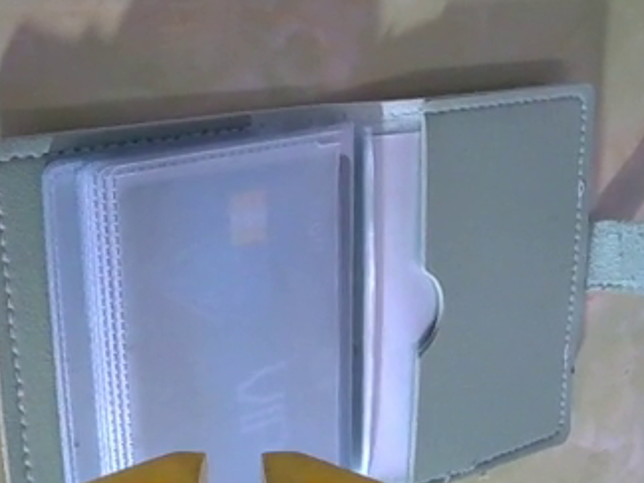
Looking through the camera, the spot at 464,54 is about 20 centimetres away.
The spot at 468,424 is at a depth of 22 centimetres.
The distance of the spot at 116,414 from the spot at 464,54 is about 12 centimetres.
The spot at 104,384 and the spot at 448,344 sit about 9 centimetres from each other.
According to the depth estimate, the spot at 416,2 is 18 centimetres from the camera.
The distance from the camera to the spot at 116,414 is 15 centimetres.
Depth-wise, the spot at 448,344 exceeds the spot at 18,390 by 6 centimetres.
